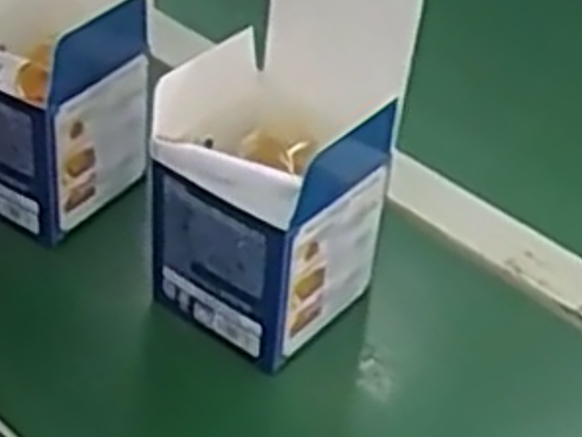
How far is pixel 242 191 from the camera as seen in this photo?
1.769ft

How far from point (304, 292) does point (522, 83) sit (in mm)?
554

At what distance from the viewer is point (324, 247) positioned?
0.568 m

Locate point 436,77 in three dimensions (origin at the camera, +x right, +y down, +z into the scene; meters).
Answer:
(0.126, -0.123, 1.061)

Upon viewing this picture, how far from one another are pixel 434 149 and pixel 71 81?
540 mm

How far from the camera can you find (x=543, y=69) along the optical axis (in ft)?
3.475

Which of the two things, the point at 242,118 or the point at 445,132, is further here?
the point at 445,132

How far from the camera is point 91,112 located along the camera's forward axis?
606mm

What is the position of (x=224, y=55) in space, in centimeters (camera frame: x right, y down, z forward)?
(-3.2, -7.8, 58.0)

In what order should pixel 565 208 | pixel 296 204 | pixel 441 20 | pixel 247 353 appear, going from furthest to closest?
pixel 565 208, pixel 441 20, pixel 247 353, pixel 296 204

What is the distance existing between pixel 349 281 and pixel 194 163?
0.351ft

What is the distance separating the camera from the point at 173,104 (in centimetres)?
56.9

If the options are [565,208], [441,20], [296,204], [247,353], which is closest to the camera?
[296,204]

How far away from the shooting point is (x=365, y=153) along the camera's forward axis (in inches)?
21.97

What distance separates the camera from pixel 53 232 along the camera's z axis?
0.651 metres

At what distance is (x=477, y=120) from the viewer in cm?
109.4

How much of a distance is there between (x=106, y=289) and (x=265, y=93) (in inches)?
5.42

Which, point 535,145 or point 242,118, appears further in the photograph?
point 535,145

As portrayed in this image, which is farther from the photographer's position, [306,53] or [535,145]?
[535,145]

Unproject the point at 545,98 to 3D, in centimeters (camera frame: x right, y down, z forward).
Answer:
(22.3, -10.5, 107.7)

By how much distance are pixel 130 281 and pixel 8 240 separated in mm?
92

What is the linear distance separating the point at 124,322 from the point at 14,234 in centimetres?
7.8

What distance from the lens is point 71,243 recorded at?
2.103 feet
